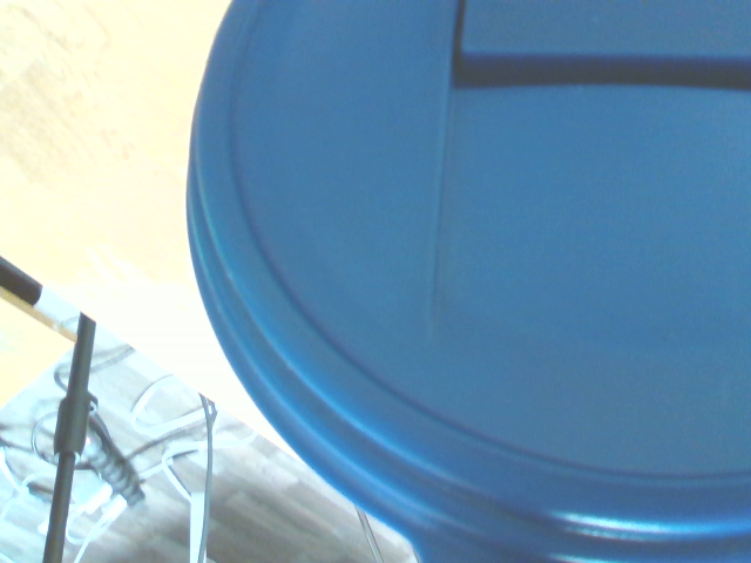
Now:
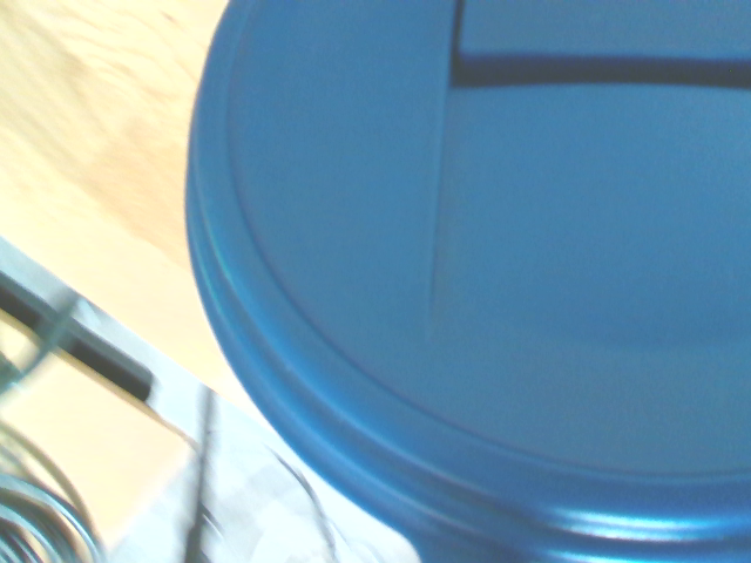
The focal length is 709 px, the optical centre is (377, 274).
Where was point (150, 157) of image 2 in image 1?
[49, 103]
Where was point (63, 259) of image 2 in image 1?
out of view
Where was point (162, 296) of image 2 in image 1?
[58, 239]
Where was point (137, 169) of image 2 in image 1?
[35, 114]
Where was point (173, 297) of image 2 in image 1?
[69, 241]
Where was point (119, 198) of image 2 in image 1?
[13, 142]
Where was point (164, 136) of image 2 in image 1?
[66, 83]
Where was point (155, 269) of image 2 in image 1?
[51, 213]
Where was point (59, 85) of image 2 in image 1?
out of view
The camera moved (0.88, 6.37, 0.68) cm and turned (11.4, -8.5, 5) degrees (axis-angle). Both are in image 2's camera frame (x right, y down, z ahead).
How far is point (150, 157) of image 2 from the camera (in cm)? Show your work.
Same point in image 1: (49, 103)
Lens distortion: small
Corrected for the turn = (49, 103) rotated by (-11.4, 8.5, -5) degrees = (169, 275)
Parallax in y = 275 - 157 = 118 px
Pixels from centre = 275 - 274 = 1 px
Depth = (focal length · move down - pixels from centre · move ahead) / parallax = (709 · 6.37 - 1 · 0.68) / 118 = (4516.33 - 0.68) / 118 = 4515.65 / 118 = 38.3 cm
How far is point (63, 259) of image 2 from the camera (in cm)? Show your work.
Same point in image 1: out of view, so can't triangulate
Depth by eye ≈ 39.7 cm
